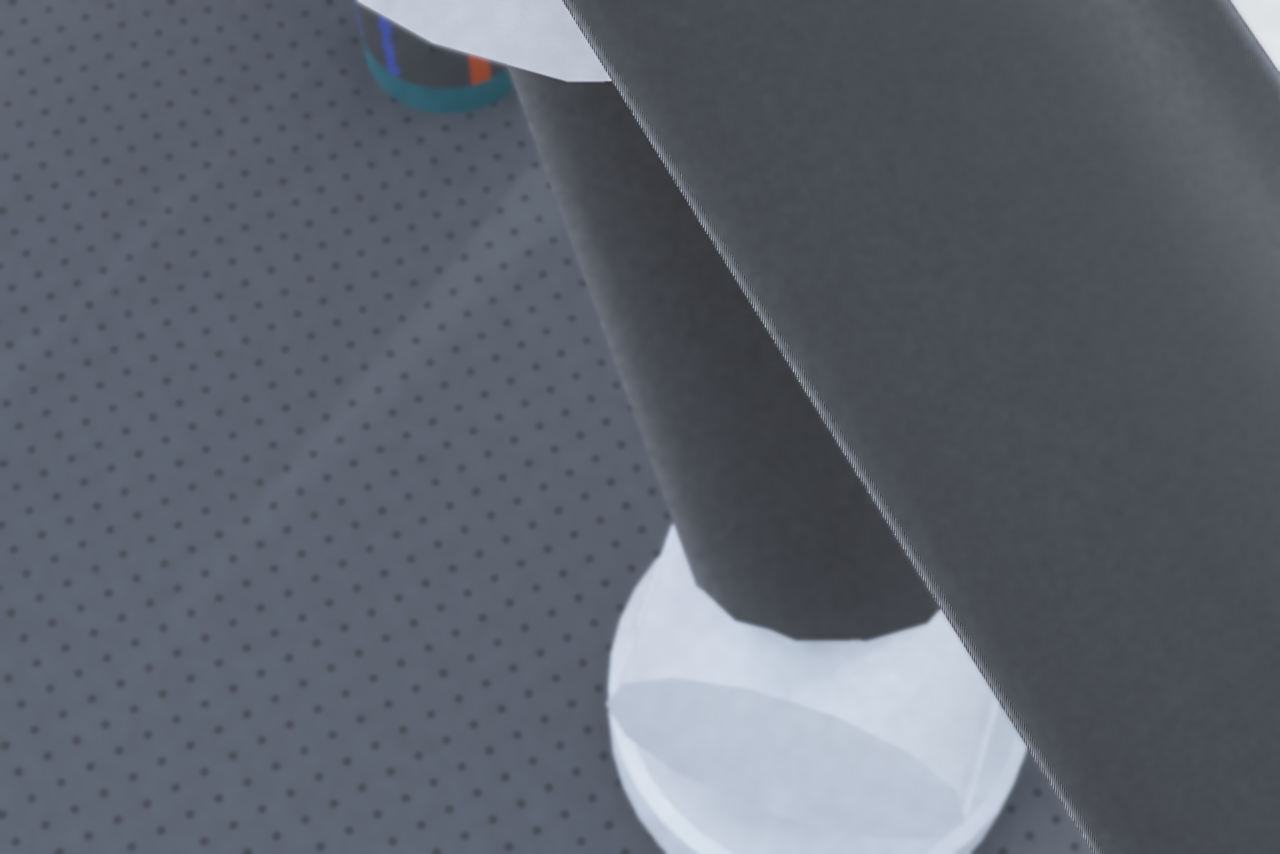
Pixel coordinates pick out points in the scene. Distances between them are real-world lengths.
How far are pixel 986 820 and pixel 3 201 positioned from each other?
37.6 cm

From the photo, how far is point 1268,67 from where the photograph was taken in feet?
0.912

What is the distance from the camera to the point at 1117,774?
0.263 meters

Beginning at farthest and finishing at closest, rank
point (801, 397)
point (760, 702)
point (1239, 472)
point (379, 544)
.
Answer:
point (379, 544) > point (760, 702) > point (801, 397) > point (1239, 472)

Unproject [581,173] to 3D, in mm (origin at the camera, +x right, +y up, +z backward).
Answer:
(-10, 42, -382)

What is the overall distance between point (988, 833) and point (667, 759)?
123 millimetres

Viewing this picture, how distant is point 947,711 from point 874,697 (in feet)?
0.072

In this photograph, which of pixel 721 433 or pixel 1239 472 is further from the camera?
pixel 721 433

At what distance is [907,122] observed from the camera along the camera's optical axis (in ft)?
0.856

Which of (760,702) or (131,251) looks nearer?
(760,702)

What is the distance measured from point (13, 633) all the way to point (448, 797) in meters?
0.142

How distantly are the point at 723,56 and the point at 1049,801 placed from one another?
0.443m

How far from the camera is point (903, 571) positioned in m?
0.512

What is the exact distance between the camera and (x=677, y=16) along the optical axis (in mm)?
275

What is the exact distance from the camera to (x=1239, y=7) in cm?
78.2

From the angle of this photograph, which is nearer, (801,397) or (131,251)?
(801,397)

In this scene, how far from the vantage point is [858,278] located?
0.877 ft

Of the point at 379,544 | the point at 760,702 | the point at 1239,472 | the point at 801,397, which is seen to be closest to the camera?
the point at 1239,472

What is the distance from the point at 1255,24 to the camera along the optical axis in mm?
779

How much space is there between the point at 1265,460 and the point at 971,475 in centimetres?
3.3

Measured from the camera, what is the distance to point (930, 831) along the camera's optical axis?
57.5cm

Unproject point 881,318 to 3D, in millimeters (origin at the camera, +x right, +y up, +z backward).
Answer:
(28, 13, -267)

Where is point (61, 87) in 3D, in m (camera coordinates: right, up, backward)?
(-0.195, 0.114, -0.780)
